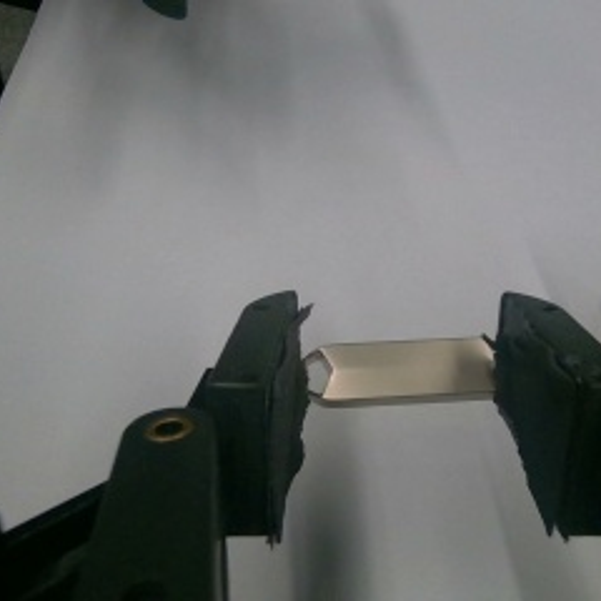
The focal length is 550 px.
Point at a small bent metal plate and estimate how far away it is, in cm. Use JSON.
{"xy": [401, 371], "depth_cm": 9.0}
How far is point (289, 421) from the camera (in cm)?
8.3
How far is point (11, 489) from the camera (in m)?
0.12
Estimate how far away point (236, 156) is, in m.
0.20
